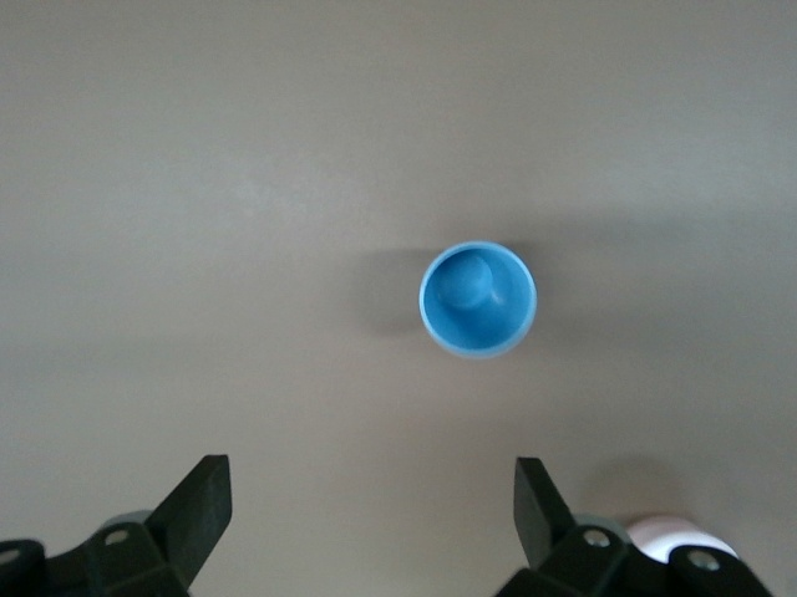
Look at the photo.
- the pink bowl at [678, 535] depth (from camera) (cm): 45.4
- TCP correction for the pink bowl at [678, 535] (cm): 27.1 to the right, 18.3 down
